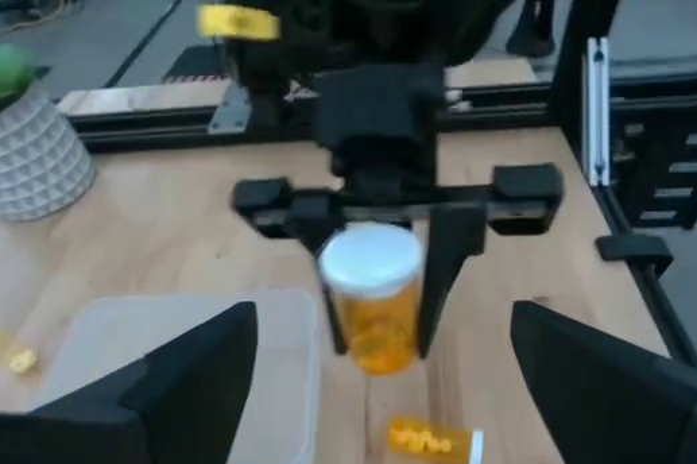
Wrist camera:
Q1. Seen from the wrist camera, if the gripper carried a box over to the white cap seen at (476, 447), which way would the gripper move, left or right?
A1. Right.

Q2. I want to add a text label beside the white cap seen at (476, 447) on its side away from the gripper. Should it go to the right or left of the white cap seen at (476, 447)?
A2. Right.

